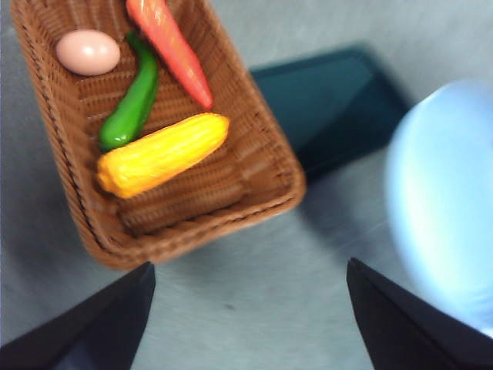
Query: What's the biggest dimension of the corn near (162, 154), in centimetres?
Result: 13.4
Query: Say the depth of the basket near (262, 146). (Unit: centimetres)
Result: 35.5
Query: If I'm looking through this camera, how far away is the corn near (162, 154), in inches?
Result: 12.2
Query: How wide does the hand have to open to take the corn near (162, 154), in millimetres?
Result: 43
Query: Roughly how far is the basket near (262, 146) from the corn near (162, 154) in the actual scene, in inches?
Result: 4.0
